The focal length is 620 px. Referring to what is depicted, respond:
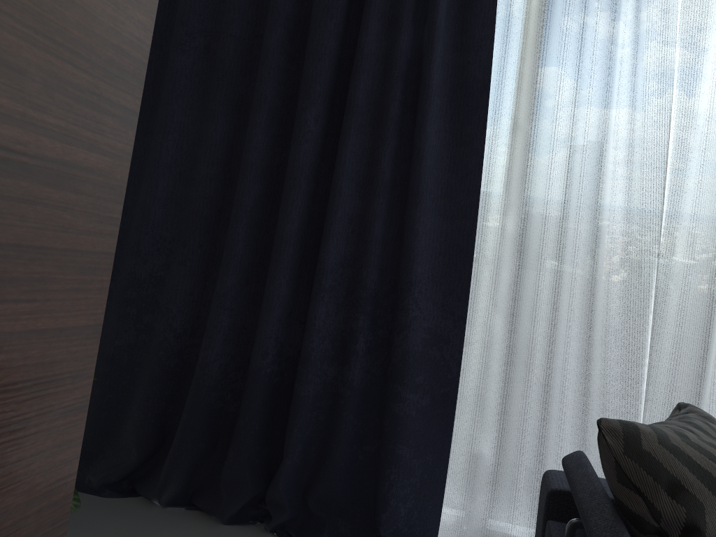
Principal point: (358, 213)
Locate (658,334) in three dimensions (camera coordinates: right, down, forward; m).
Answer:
(0.98, 0.40, 2.02)

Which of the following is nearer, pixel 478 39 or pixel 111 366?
pixel 478 39

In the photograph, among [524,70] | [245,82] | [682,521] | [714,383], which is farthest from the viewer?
[245,82]

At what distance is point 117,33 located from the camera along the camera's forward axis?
1.03 metres

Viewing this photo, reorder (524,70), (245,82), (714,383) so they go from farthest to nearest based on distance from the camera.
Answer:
(245,82) > (524,70) > (714,383)

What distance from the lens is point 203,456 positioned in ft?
7.40

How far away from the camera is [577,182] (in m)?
2.16

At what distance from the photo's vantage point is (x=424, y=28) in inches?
90.3

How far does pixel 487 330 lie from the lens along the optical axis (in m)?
2.18

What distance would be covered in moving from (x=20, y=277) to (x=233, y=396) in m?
1.53

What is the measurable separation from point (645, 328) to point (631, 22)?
1.05 meters

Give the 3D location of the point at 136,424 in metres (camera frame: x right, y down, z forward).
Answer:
(-0.82, 0.78, 2.29)

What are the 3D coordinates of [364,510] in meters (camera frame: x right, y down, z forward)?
(0.02, 1.03, 2.15)

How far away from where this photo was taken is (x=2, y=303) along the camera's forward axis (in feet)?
2.81

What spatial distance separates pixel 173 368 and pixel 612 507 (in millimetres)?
1699

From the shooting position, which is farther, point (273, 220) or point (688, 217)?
point (273, 220)

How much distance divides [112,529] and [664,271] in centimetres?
199

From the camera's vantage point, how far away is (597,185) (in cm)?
208

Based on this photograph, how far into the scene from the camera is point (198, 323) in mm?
2345

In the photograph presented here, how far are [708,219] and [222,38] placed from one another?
6.07ft

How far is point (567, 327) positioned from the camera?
6.94 ft

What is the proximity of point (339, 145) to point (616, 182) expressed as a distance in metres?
0.97

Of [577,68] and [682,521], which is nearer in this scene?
[682,521]
